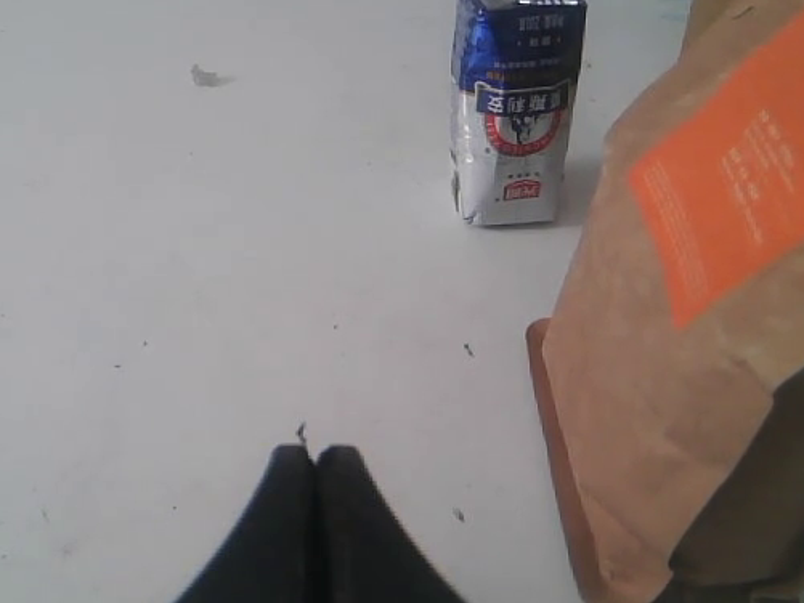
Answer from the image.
Should someone behind the camera, looking the same way, grab the brown pouch with their right or left hand to avoid reaching across their body?
right
Would a gripper entering from the right border of the photo reach the brown pouch sooner than one entering from the left border?
yes
